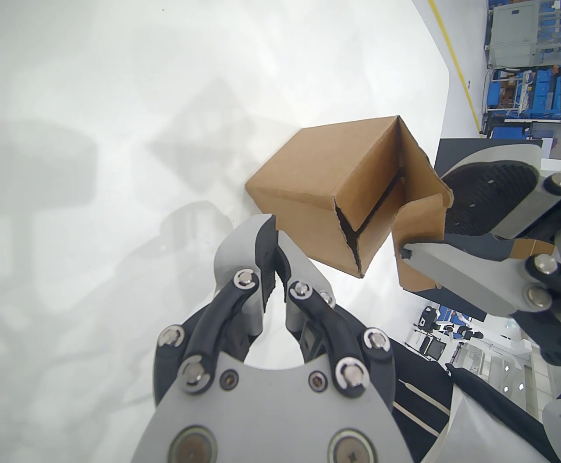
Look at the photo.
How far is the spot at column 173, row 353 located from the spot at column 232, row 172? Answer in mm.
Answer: 124 mm
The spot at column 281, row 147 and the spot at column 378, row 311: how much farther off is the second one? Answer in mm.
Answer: 287 mm
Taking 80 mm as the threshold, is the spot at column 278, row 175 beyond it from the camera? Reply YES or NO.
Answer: YES
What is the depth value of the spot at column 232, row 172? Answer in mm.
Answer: 157 mm
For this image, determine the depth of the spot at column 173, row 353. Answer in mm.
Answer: 66 mm
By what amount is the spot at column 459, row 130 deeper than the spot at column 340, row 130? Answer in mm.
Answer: 3238 mm
